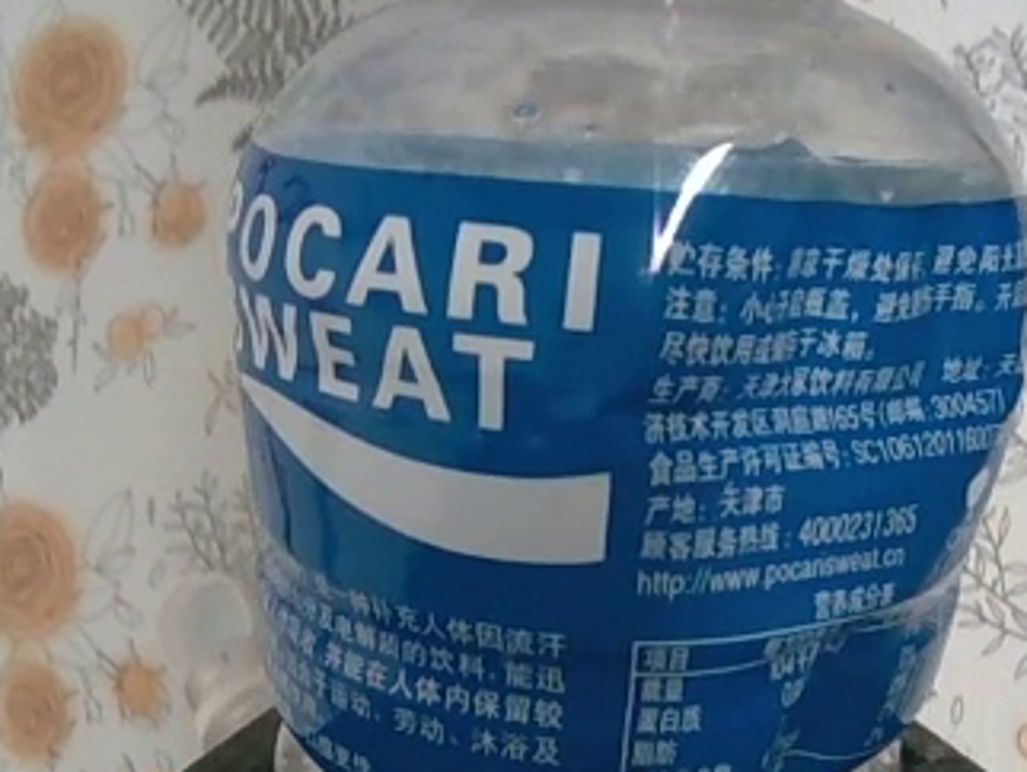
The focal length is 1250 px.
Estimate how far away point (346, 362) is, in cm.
7.9
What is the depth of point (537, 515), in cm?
7.7
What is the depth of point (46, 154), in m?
0.38
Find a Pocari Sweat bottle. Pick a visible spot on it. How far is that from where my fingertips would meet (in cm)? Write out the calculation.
Where the fingertips would meet: at (594, 725), depth ≈ 14.9 cm
Pocari Sweat bottle: at (636, 259), depth ≈ 7.1 cm
Ahead = object depth - fingertip depth = 7.1 - 14.9 = -7.8 cm
Right of the fingertips ≈ 0.2 cm
Down from the fingertips ≈ -3.6 cm
Total distance = sqrt(ahead^2 + right^2 + down^2) = sqrt((-7.8)^2 + 0.2^2 + (-3.6)^2) = 8.6 cm
